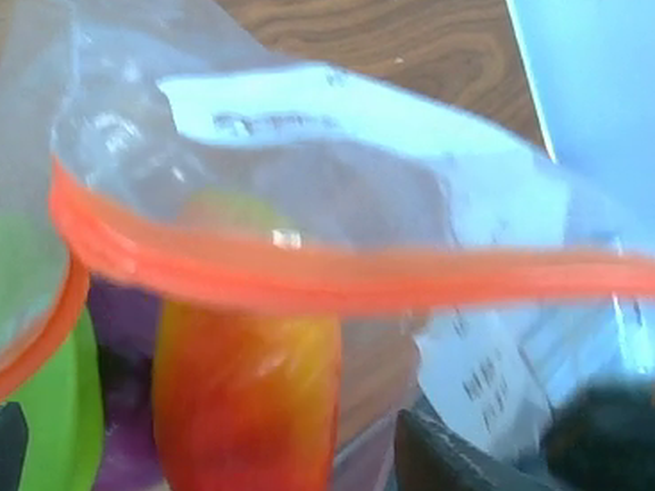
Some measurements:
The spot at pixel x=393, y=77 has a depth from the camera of 50.1 centimeters.
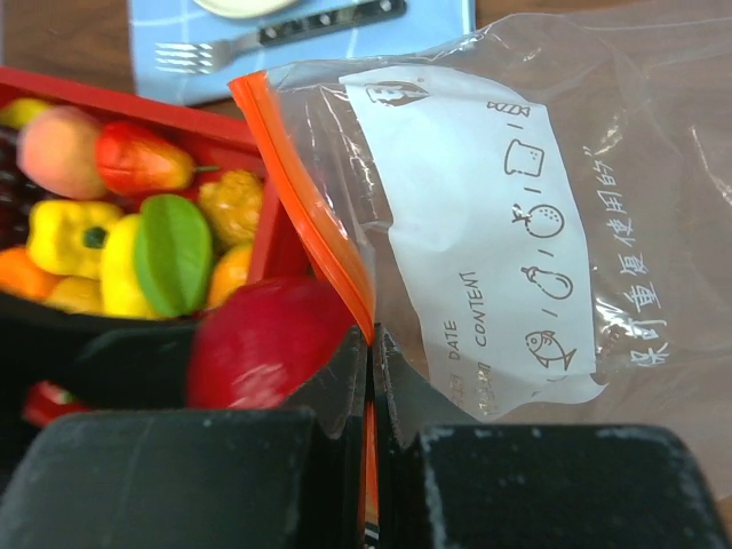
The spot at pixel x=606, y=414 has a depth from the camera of 24.5 centimeters.
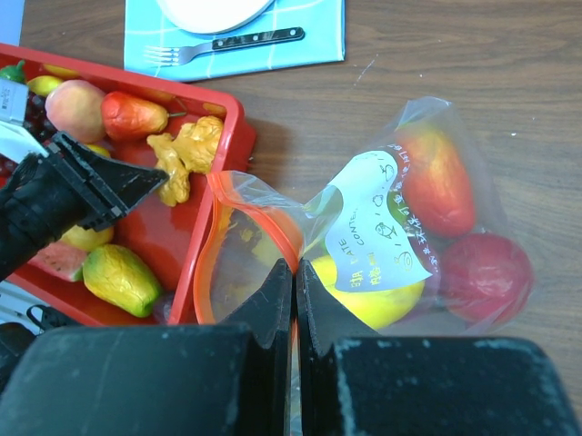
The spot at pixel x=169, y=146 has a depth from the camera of 43.5 centimeters.
